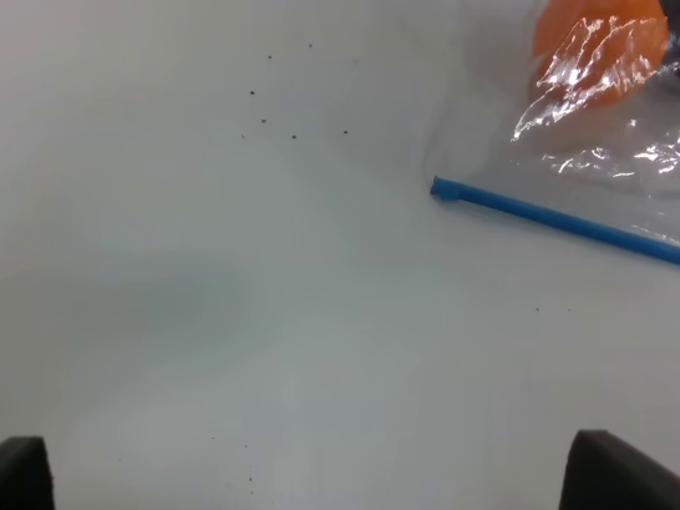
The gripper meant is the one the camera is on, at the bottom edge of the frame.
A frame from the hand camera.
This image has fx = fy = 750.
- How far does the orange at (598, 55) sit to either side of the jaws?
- Around 19.5 cm right.
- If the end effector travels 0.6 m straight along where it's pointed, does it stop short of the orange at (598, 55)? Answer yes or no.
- no
